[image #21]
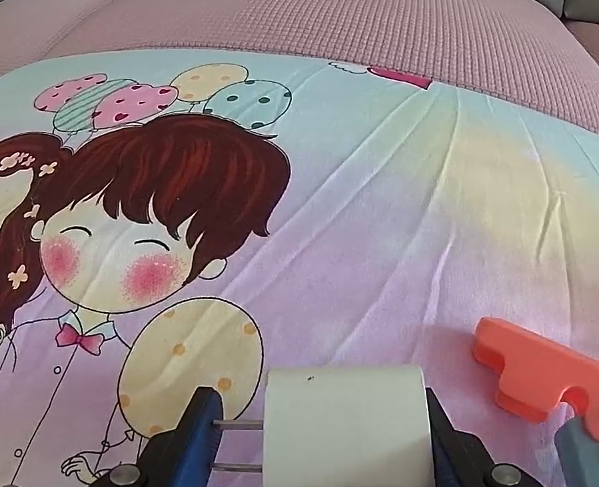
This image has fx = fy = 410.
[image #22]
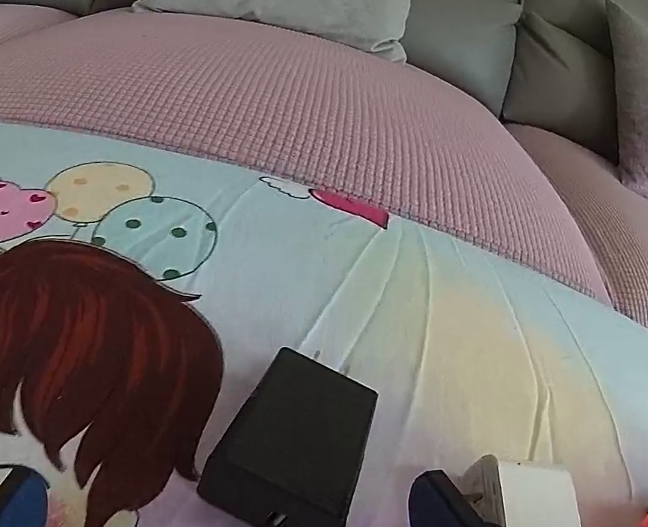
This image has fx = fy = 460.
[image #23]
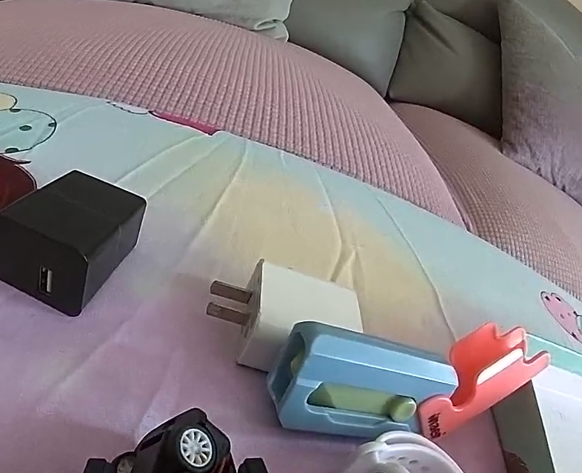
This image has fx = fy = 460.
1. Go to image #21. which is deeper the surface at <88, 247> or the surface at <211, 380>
The surface at <88, 247>
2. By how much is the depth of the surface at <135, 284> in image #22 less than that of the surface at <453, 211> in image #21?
1 inch
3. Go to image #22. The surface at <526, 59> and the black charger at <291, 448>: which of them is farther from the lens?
The surface at <526, 59>
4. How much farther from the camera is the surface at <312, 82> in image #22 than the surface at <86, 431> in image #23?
13 inches
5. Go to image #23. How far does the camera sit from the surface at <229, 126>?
14 inches
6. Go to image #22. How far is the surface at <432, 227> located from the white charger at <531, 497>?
8 inches
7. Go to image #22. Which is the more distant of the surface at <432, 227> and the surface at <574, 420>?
The surface at <432, 227>
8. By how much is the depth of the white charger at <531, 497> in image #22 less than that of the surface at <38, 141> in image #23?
3 inches
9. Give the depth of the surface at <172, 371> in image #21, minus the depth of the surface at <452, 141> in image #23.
-22 inches
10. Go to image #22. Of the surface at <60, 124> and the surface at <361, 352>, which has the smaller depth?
The surface at <361, 352>
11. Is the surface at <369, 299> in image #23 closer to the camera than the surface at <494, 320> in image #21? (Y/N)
N
